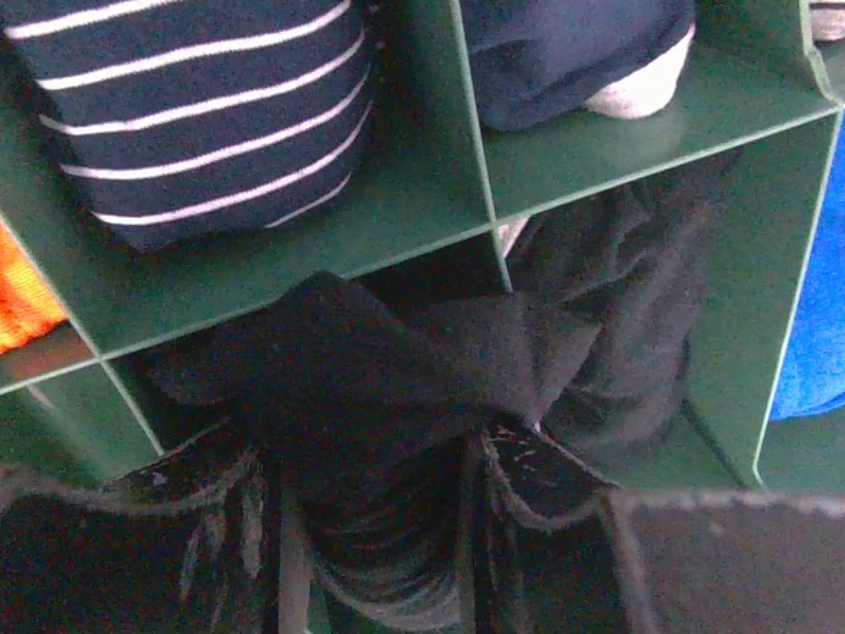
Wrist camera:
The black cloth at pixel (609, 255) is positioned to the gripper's right.
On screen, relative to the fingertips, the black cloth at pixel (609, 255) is higher.
